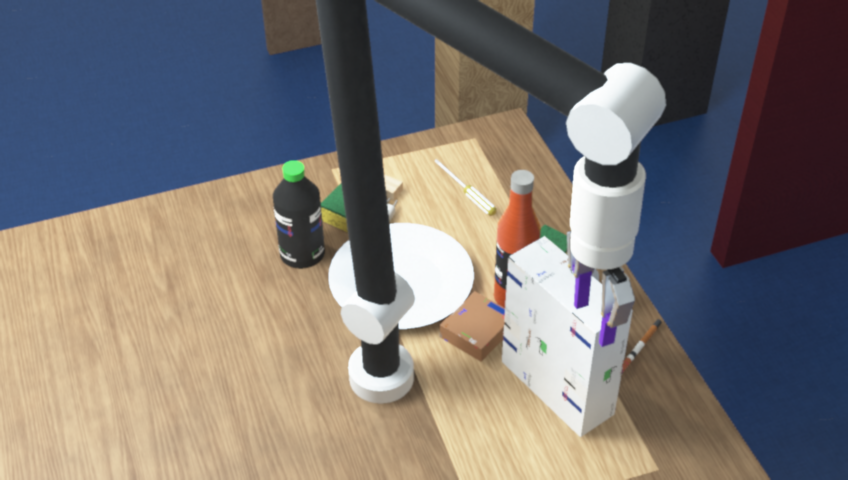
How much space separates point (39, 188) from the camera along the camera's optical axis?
328.7cm

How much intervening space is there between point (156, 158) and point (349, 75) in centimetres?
219.6

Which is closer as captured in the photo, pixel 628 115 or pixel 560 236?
pixel 628 115

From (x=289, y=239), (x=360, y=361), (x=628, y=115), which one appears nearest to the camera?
(x=628, y=115)

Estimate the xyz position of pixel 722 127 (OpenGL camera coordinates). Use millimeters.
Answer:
(851, 321, -3457)

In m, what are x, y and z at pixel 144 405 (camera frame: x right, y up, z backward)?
(-0.376, -0.223, -1.631)

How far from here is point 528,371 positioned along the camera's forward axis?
5.339 ft

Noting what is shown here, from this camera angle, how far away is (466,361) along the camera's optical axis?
1681 millimetres

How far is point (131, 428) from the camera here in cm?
160.4

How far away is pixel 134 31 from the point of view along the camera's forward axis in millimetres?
3802

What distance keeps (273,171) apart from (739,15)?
2338 millimetres

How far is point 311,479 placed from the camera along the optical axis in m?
1.546

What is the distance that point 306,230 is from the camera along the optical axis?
1757mm

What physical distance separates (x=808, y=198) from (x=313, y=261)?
5.329ft

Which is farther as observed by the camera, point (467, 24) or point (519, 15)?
point (519, 15)

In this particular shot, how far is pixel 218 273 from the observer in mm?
1804

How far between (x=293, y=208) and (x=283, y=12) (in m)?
2.010

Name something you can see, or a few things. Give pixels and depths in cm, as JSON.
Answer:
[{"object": "screwdriver", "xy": [473, 194], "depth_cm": 189.9}, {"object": "pen", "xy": [641, 344], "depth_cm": 169.1}]
